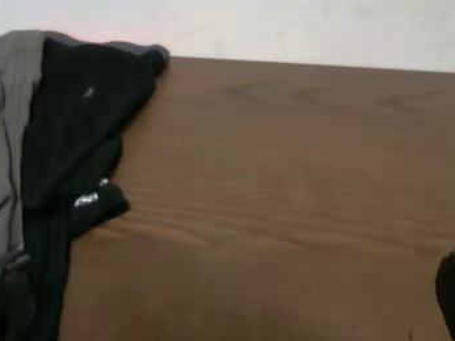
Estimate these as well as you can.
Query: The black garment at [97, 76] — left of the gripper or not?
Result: Yes.
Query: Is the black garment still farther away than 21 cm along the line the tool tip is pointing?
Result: Yes.
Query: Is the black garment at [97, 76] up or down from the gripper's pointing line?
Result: Down.
